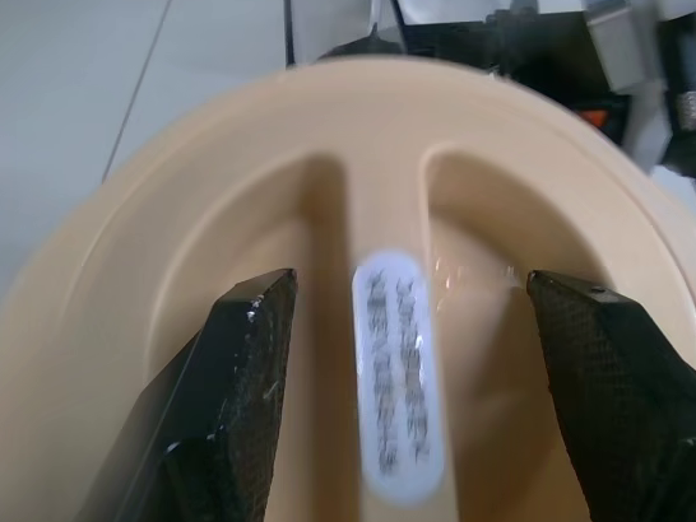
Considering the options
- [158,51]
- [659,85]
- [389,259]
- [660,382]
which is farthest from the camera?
[158,51]

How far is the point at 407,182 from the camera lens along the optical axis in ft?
0.324

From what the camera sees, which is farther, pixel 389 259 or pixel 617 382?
pixel 389 259

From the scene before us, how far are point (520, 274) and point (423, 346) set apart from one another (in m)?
0.046

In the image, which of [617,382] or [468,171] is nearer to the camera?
[617,382]

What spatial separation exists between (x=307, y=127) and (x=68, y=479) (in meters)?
0.076

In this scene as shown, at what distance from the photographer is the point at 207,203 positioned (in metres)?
0.099

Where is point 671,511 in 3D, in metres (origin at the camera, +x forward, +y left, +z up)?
(0.061, -0.040, -0.031)

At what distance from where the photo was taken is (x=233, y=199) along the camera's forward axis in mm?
101

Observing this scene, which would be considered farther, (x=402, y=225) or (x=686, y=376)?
(x=402, y=225)

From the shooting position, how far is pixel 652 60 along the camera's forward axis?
0.432ft

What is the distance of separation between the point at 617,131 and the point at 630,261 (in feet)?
0.223

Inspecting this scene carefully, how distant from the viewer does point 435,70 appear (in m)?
0.108

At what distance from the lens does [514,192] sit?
106mm

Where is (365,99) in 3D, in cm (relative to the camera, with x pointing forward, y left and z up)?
(10.6, -0.4, 3.4)

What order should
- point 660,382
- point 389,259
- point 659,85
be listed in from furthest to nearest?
point 659,85 → point 389,259 → point 660,382

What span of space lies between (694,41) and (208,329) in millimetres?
140

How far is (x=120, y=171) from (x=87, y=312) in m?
0.031

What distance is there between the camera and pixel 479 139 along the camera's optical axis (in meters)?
0.103

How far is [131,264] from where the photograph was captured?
3.71 inches

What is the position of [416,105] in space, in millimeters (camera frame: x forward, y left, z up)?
(103, -14, 32)

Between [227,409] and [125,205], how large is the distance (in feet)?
0.182

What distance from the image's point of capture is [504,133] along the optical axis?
10.4 cm
